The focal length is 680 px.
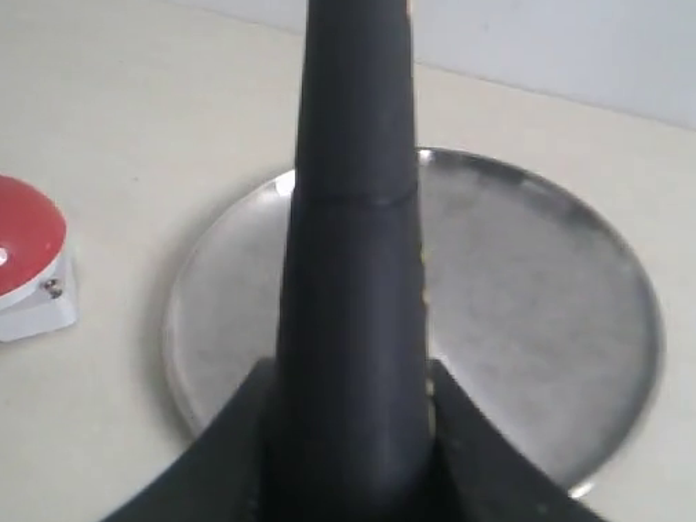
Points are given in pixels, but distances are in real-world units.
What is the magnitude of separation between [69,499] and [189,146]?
265 mm

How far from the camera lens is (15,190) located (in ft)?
1.213

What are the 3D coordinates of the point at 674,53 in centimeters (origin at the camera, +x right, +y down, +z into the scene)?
(21.7, -13.8, 44.8)

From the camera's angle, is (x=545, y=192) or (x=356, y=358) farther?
(x=545, y=192)

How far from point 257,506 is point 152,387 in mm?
298

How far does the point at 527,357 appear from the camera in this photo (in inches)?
13.99

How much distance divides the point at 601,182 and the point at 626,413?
181mm

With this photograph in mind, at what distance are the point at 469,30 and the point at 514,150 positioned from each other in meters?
0.110

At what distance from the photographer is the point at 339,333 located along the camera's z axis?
83 mm

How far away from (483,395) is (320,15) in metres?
0.266

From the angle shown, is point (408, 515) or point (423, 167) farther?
point (423, 167)

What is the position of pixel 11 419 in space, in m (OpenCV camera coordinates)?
(-0.167, 0.078, 0.346)

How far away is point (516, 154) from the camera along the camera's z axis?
1.564 feet

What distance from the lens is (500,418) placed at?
0.331 meters

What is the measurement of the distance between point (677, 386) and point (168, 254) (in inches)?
11.51

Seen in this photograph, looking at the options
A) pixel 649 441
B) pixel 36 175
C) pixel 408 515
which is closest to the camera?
pixel 408 515

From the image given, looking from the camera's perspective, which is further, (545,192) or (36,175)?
(36,175)

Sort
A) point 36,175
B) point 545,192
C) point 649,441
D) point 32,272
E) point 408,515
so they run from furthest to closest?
point 36,175
point 545,192
point 32,272
point 649,441
point 408,515

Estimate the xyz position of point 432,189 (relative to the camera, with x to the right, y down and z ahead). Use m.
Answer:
(0.055, -0.047, 0.443)

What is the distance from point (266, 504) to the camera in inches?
3.04

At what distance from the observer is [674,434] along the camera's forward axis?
1.070 feet

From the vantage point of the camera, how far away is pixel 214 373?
35.1 cm

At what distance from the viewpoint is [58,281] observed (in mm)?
370
